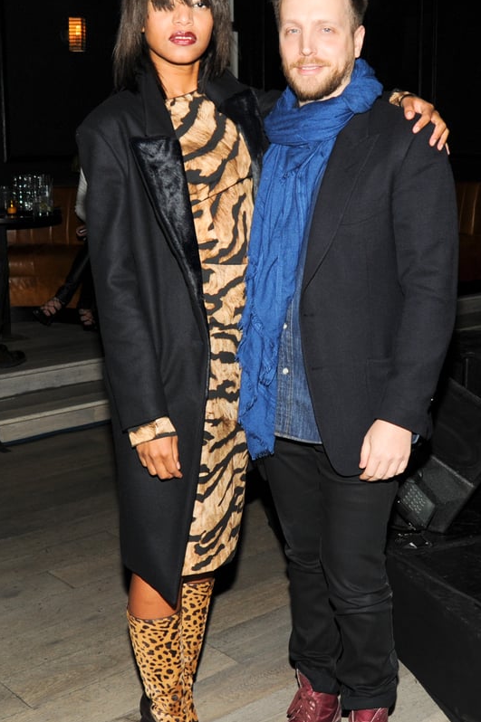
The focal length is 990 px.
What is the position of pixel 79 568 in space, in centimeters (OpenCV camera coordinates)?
(-55, 71, 336)

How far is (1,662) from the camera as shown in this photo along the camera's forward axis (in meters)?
2.77

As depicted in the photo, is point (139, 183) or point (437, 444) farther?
point (437, 444)

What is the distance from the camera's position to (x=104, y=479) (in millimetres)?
4242

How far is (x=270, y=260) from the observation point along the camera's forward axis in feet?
6.34

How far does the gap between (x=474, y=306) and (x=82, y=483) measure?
4169mm

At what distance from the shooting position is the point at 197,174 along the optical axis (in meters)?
1.93

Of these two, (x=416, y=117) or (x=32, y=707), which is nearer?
(x=416, y=117)

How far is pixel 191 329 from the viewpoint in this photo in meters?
1.93

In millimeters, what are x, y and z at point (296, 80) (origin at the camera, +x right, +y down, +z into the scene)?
(108, -538, 1909)

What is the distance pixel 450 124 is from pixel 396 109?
5.78 meters

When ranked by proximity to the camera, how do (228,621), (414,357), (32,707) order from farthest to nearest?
(228,621) > (32,707) > (414,357)

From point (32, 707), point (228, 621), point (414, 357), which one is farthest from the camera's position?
point (228, 621)

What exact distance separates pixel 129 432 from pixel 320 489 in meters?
0.43

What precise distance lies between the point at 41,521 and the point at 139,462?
190 cm

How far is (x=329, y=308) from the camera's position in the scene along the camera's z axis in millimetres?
1890

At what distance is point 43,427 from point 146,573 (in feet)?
9.76

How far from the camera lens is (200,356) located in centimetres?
194

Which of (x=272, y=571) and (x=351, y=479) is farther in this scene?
(x=272, y=571)

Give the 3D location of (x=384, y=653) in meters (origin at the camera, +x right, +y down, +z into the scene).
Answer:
(0.31, 0.62, 2.09)

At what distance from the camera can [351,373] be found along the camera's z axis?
1.91 metres

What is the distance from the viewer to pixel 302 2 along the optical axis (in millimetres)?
1861

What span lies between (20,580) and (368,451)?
1.78m
